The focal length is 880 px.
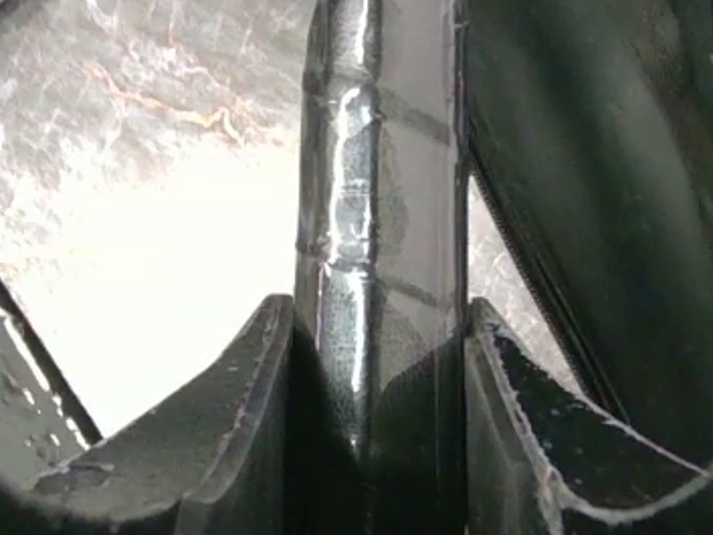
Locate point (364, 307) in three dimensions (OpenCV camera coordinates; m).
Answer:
(0.001, 0.005, 0.122)

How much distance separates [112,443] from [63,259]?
0.278 m

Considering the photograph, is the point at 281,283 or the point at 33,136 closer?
the point at 281,283

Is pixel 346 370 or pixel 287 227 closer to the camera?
pixel 346 370

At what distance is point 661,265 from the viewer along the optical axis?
28.7cm

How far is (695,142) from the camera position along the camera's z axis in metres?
0.287

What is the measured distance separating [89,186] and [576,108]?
190mm

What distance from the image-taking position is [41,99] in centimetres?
35.6

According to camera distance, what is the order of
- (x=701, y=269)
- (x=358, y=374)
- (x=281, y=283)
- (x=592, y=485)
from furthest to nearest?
(x=281, y=283) > (x=701, y=269) > (x=358, y=374) > (x=592, y=485)

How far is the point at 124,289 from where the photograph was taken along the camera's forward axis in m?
0.343

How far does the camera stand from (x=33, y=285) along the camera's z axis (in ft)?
1.151

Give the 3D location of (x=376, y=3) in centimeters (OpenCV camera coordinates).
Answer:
(0.3, -4.0, 13.0)

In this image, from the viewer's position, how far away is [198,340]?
335 millimetres

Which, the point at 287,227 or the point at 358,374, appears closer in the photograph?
the point at 358,374

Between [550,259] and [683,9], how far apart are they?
9.9cm

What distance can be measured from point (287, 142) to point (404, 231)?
214 mm

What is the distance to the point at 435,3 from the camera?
0.134 m

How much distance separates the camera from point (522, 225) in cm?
30.2

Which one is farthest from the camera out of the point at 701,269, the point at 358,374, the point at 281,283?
the point at 281,283

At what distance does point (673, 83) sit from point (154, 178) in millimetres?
196

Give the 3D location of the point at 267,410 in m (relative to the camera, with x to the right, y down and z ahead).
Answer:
(-0.010, 0.016, 0.097)

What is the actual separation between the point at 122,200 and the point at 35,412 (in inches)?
3.49

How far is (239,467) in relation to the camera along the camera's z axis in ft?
0.258
